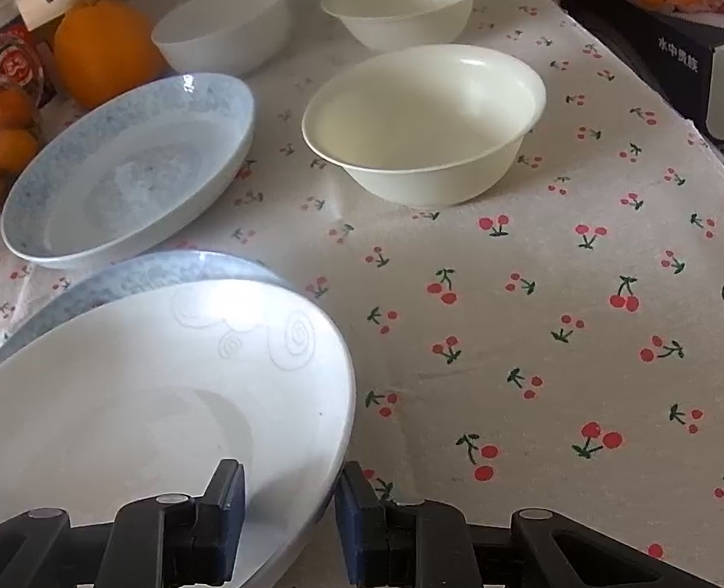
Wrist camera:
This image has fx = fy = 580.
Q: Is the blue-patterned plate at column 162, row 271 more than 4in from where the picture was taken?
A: yes
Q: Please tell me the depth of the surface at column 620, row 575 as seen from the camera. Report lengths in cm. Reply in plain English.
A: Relative to the camera, the surface at column 620, row 575 sits at a depth of 7.0cm.
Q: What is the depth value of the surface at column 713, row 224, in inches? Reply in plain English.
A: The distance between the lens and the surface at column 713, row 224 is 8.8in.
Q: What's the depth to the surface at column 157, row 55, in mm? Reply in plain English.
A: The surface at column 157, row 55 appears at a camera distance of 416mm.
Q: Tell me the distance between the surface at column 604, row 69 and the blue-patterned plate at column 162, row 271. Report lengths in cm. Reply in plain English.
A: distance from the surface at column 604, row 69 to the blue-patterned plate at column 162, row 271 is roughly 27.6cm
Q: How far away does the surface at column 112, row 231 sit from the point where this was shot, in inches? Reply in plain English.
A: The distance between the lens and the surface at column 112, row 231 is 12.1in.
